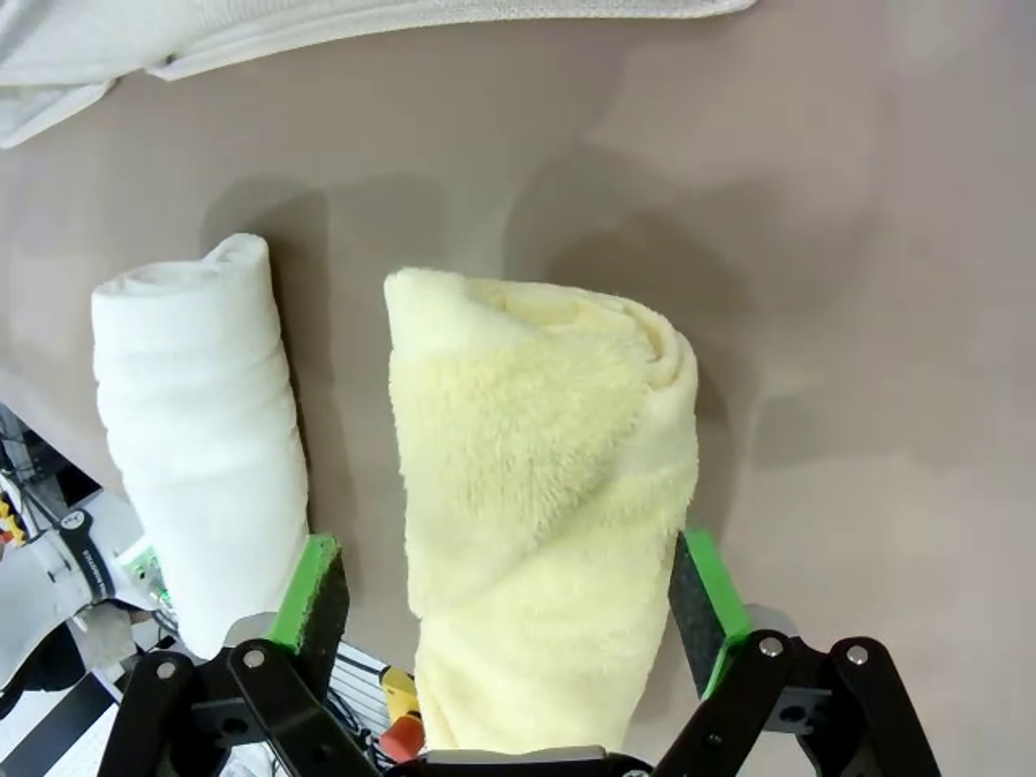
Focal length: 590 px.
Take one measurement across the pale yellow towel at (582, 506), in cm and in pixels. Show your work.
Actual size ~ 7.1 cm
Edge pixels: (404, 512), (691, 503)
Apparent size = sqrt((691 - 404)**2 + (512 - 503)**2) = 287 px
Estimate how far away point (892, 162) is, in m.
0.12
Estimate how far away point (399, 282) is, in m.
0.13
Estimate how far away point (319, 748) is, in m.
0.07
